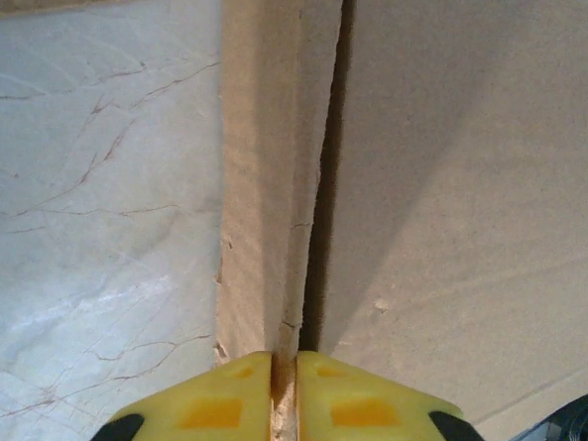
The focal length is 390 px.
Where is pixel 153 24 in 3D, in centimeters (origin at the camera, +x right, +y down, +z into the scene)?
(-3.6, -5.1, 9.9)

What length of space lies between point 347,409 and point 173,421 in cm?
3.1

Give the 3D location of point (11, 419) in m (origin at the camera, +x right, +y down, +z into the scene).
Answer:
(-0.084, 0.059, 0.111)

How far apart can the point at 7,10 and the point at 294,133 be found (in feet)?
0.224

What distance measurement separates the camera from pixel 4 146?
91 millimetres

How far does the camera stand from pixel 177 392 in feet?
0.226

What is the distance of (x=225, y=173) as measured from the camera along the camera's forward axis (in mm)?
119

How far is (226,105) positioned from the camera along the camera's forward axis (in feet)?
0.368

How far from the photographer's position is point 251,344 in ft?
0.366

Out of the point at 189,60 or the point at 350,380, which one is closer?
the point at 350,380

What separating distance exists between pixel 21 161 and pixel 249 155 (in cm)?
5.7

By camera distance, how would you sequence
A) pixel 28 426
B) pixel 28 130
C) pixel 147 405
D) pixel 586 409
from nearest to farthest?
pixel 147 405, pixel 28 130, pixel 28 426, pixel 586 409

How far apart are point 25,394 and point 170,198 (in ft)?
0.237

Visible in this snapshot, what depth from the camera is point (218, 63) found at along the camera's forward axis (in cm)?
11.0

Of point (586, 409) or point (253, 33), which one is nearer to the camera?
point (253, 33)

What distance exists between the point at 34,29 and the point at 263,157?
2.37 inches

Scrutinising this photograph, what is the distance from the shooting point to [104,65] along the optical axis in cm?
9.6

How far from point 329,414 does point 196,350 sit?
83mm

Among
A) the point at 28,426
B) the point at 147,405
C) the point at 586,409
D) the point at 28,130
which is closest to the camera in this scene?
the point at 147,405

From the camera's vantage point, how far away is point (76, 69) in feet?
0.307

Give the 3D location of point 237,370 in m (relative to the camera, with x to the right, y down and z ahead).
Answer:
(-0.012, 0.031, 0.079)

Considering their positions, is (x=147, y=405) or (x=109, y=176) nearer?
(x=147, y=405)

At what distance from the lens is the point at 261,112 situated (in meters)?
0.098
